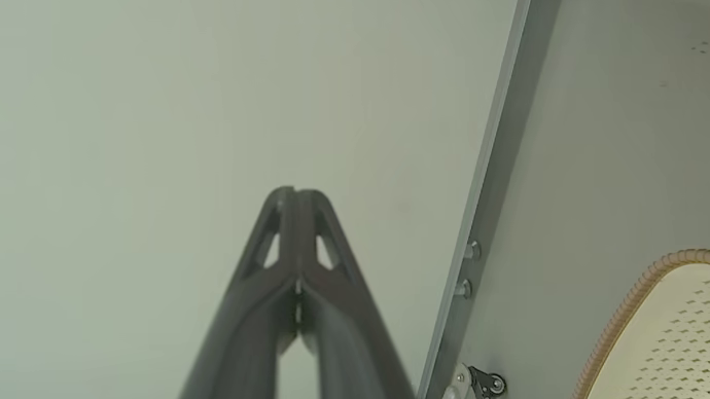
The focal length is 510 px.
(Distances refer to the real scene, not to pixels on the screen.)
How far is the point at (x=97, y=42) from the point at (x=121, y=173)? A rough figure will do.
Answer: roughly 21 centimetres
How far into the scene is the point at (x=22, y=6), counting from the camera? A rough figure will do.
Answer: roughly 60 centimetres
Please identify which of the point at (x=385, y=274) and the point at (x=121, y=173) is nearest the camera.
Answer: the point at (x=121, y=173)
